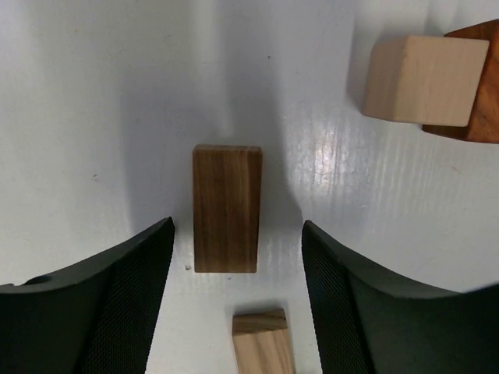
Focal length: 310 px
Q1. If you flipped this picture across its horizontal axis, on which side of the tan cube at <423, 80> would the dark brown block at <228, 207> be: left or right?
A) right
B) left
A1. B)

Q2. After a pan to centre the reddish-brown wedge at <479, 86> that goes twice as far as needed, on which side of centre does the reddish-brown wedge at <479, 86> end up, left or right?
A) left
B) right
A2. A)

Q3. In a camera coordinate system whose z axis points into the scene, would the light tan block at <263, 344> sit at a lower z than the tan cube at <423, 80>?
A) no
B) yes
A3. A)

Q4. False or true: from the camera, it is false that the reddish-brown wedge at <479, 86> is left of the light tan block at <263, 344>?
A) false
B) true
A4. B)

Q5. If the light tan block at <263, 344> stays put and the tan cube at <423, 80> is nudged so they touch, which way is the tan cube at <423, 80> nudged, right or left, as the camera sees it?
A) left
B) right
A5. A)

